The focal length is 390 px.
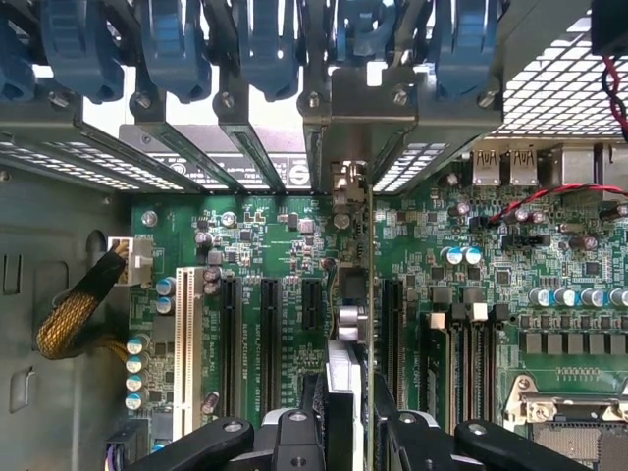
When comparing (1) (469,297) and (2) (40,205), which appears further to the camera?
(1) (469,297)

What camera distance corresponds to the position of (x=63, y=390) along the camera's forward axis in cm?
16.1

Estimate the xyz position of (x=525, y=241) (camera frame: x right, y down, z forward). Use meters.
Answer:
(0.107, 0.001, 0.193)

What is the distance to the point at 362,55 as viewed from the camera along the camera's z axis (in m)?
0.087

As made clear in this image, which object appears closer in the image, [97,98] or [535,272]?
[97,98]

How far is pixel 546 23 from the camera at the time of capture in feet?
0.272

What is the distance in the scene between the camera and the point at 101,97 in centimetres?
8.7

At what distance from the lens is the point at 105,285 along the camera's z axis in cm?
14.4

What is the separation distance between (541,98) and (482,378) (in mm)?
135

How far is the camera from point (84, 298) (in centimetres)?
13.6

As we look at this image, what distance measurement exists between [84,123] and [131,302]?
0.128m

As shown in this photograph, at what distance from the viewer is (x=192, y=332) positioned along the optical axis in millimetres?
188

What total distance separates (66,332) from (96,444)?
0.085m

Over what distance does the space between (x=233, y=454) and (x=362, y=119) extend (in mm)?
87

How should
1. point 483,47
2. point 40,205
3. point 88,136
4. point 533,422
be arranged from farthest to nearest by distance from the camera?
point 533,422 → point 40,205 → point 88,136 → point 483,47

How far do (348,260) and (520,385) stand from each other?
0.108 meters

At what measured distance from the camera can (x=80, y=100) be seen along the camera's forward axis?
0.092 metres

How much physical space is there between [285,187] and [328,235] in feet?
0.109

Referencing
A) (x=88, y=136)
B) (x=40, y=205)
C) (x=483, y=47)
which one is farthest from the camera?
(x=40, y=205)

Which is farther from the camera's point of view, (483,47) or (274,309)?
(274,309)

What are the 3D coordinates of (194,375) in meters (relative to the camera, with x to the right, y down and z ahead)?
(-0.058, 0.067, 0.189)

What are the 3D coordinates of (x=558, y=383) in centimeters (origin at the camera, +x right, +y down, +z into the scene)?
(12.5, 7.3, 19.5)

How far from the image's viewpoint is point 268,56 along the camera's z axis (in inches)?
3.11
